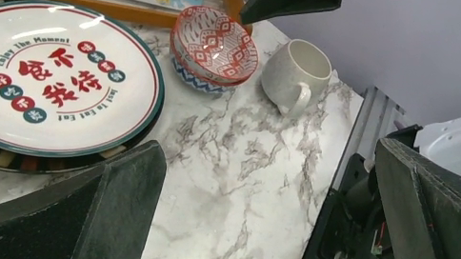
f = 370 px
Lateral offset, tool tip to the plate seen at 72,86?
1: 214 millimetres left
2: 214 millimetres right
1
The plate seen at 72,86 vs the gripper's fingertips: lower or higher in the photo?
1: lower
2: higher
2
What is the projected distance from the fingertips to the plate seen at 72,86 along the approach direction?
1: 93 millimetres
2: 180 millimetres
2
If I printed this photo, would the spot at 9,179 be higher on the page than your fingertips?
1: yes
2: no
2
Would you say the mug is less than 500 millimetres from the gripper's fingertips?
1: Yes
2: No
1
